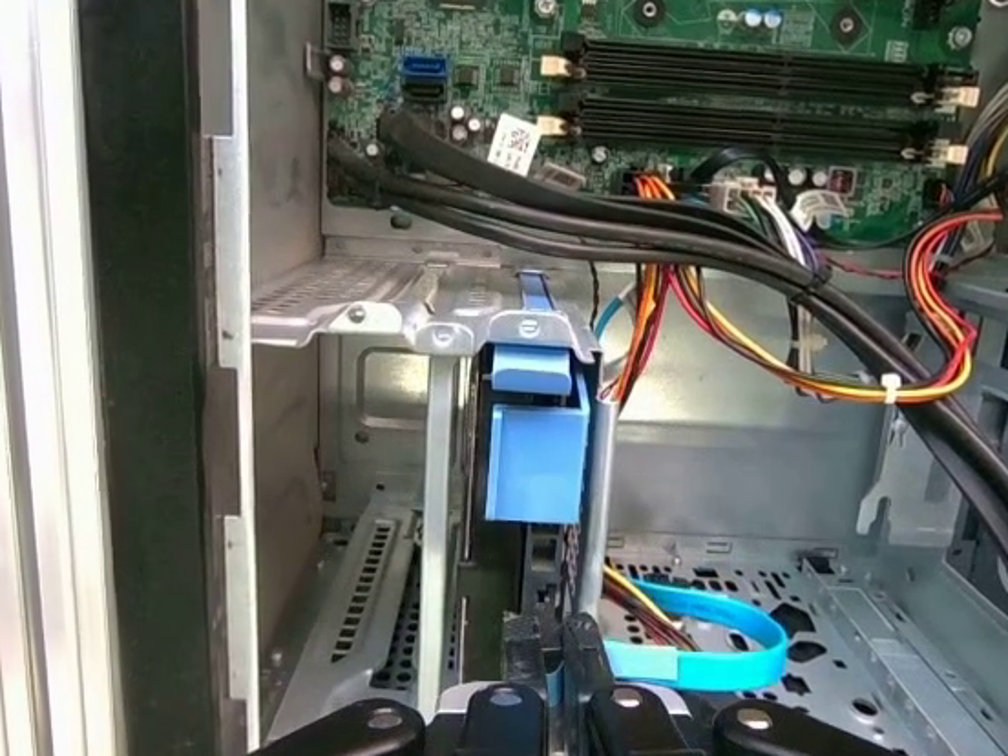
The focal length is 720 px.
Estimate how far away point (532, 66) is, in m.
0.272
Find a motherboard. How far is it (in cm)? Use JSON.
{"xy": [660, 30], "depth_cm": 27.0}
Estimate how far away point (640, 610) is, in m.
0.215
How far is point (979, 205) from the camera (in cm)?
27.0
